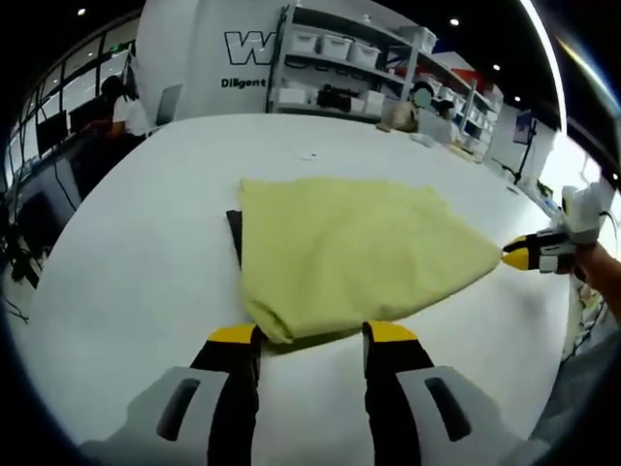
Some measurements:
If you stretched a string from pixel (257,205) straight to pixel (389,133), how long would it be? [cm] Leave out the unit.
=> 89.4
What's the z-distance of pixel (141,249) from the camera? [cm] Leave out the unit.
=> 15.9
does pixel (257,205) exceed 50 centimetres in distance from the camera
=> nope
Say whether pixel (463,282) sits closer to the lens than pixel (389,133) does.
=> yep
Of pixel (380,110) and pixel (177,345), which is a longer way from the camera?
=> pixel (380,110)
